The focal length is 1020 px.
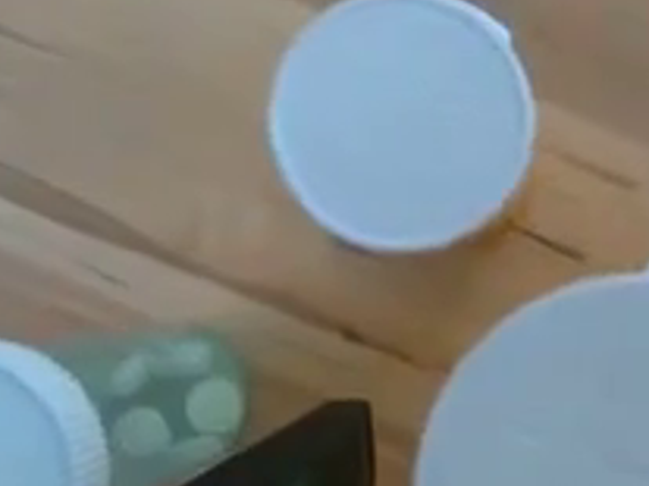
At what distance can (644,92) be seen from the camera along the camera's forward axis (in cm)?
15.2

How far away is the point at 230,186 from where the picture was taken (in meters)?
0.167

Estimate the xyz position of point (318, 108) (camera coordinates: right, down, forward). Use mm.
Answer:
(0, -13, 100)

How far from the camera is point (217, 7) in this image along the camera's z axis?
0.168 metres

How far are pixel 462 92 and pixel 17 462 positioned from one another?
0.055 metres

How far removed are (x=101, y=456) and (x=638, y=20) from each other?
99 millimetres

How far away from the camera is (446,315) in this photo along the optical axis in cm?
15.8

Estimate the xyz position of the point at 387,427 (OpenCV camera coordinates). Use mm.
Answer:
(10, 29, 160)

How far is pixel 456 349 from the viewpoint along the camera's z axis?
0.158 m

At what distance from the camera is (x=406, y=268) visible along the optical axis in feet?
0.524

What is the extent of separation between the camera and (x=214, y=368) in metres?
0.166

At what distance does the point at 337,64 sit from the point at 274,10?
0.069 metres

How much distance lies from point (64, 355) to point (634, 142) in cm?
9.4

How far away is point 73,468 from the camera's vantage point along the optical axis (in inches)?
4.18

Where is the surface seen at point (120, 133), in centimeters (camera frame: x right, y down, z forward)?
(-3.0, -1.7, 17.1)

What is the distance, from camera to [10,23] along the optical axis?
0.575 feet

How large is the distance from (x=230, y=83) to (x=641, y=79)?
6.4cm

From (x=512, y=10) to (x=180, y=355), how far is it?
0.074 meters
